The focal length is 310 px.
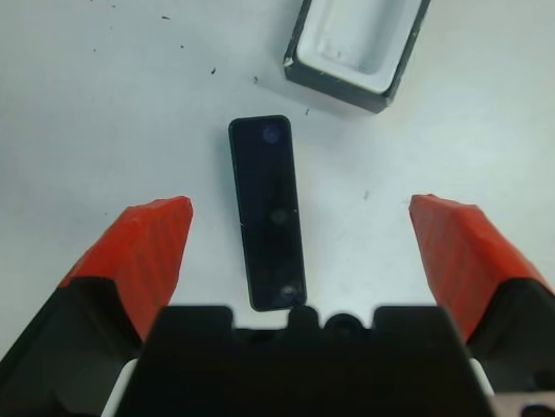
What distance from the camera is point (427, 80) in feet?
0.491

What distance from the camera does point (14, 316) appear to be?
6.56 inches

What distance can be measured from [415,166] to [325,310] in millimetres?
87

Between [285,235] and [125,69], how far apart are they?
0.106 metres

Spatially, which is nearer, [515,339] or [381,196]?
[515,339]

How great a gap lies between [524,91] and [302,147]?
112 mm

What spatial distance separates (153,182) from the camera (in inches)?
6.21

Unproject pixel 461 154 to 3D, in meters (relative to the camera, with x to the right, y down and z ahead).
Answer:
(0.092, -0.027, 0.152)

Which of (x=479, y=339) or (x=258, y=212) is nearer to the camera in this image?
(x=479, y=339)

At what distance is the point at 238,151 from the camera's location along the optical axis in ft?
0.464

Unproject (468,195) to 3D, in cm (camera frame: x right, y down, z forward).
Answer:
(9.7, -0.7, 15.4)

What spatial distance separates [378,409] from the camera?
0.041 m

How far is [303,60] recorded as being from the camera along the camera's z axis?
0.131 meters

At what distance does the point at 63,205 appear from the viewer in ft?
0.526

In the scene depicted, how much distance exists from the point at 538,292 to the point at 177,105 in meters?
0.153

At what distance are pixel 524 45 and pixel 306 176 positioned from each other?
0.122m

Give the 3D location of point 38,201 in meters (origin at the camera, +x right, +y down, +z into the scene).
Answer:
(-0.116, -0.003, 0.160)

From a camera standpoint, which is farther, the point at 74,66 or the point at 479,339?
the point at 74,66

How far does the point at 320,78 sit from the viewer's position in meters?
0.135

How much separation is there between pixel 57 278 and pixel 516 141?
0.242 meters

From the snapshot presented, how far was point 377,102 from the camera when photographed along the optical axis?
136 mm
